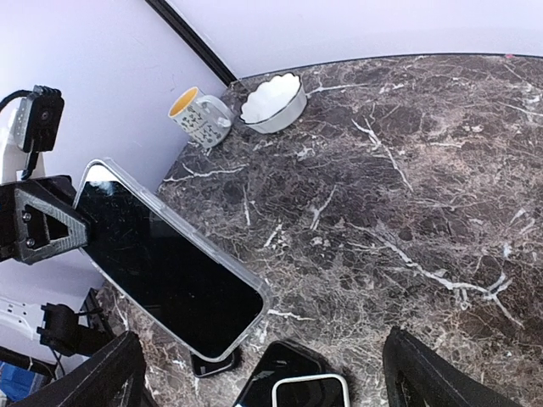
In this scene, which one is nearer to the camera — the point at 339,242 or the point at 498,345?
the point at 498,345

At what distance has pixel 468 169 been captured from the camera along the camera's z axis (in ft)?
0.909

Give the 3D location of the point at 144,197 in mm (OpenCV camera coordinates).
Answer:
(-70, -4, 162)

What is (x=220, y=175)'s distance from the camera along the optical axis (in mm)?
560

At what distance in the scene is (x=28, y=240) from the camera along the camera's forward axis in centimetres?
17.5

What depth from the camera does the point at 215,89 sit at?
0.817 m

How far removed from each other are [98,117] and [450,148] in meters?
0.718

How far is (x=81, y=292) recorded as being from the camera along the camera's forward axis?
63.9cm

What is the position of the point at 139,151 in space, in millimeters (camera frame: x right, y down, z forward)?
(-320, -137, 697)

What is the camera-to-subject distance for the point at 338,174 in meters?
0.390

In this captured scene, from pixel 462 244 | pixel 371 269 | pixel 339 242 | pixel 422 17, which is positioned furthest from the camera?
pixel 422 17

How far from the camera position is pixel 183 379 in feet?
1.153

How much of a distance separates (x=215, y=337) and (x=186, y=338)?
0.88 inches

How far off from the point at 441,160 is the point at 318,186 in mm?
171

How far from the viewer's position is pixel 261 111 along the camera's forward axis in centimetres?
56.7

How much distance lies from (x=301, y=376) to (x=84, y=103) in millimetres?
705

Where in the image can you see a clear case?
[251,292]

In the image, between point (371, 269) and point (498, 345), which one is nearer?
point (498, 345)
